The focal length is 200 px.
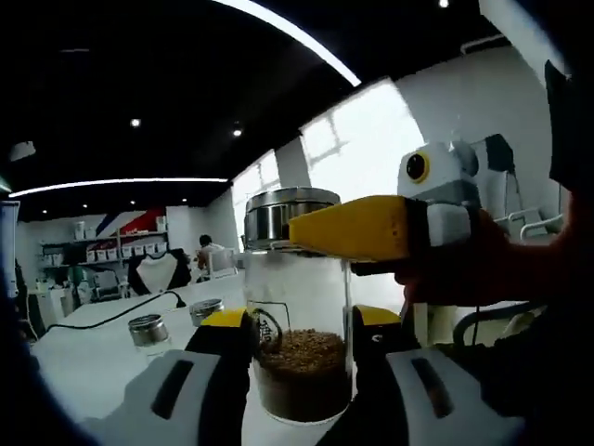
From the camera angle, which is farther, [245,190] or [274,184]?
[245,190]

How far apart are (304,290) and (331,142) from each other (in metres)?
2.91

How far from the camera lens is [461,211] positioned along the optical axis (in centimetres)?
7.5

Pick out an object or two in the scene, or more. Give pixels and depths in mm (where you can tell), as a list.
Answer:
- black cable (121,312)
- lid (287,210): 83 mm
- clear glass seasoning bottle (302,366)
- white table (83,359)

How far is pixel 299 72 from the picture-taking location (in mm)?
2008

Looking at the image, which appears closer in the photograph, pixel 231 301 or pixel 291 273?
pixel 291 273

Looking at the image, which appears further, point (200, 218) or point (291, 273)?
point (200, 218)

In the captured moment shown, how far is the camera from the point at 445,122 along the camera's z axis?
1598 mm

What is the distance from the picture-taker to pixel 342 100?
244.6cm

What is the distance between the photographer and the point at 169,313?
42.9 cm

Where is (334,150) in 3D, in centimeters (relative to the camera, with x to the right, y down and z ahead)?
(44.8, -103.1, 267.8)

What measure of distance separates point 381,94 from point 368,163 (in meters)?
1.05

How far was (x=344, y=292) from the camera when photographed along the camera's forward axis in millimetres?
93

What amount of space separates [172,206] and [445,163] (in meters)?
5.75

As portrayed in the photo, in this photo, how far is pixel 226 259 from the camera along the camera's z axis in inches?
104.91

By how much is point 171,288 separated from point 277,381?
123.6cm

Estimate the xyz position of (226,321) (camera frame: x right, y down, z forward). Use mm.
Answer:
(-41, 53, 90)

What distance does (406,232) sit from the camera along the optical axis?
0.226ft
